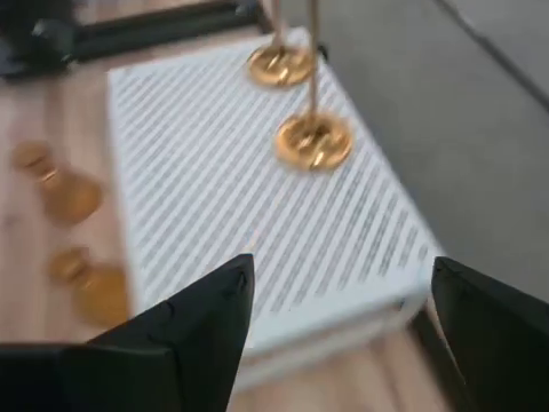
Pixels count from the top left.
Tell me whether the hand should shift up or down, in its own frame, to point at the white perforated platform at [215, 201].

Down

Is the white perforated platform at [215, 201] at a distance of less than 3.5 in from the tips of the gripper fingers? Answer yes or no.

No

